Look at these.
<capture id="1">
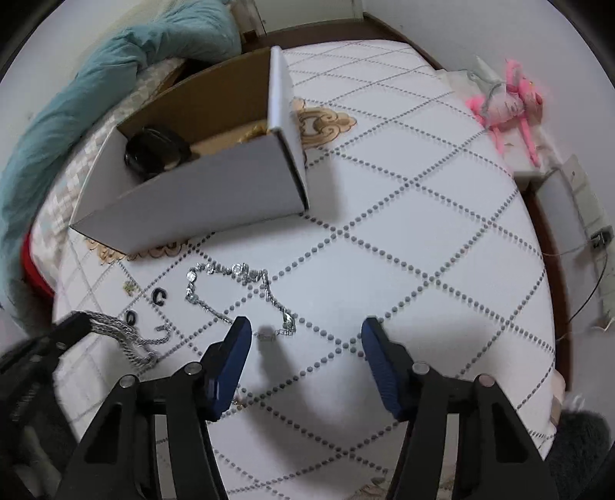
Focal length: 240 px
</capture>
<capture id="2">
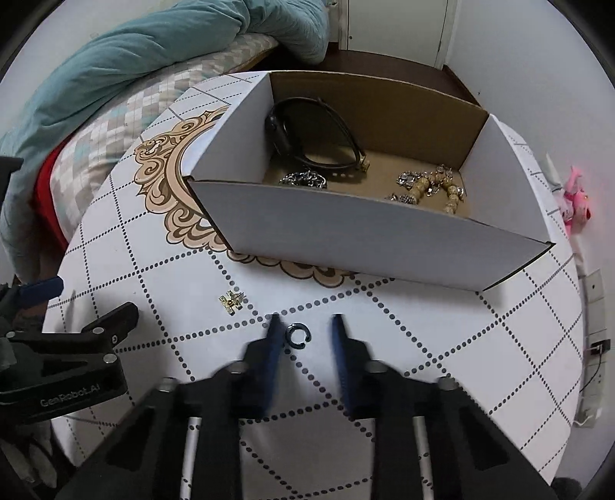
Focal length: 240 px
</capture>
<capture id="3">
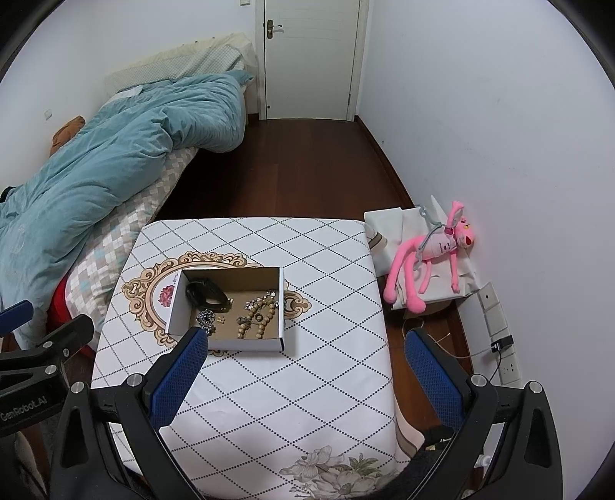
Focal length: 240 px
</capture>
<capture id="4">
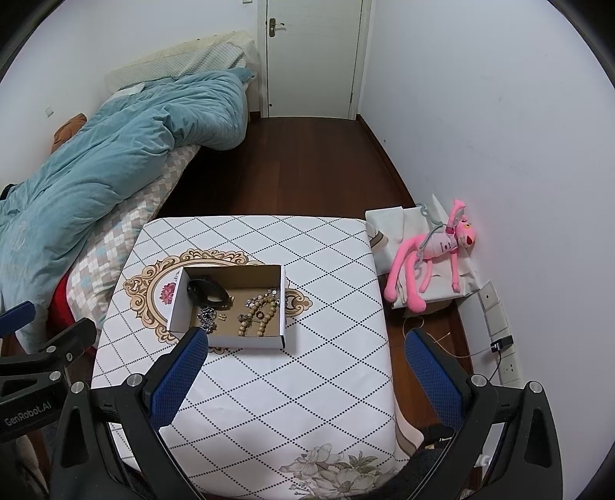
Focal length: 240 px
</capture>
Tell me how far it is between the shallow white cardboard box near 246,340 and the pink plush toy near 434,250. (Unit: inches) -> 28in.
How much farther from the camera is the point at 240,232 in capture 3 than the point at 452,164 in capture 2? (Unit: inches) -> 14in.
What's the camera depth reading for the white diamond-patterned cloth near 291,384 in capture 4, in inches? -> 13in.
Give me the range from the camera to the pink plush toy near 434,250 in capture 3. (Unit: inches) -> 30in.
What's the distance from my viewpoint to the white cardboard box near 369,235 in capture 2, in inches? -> 4in.
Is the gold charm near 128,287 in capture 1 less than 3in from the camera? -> No.
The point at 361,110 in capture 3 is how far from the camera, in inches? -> 72in.
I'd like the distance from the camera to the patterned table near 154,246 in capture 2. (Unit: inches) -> 6in.
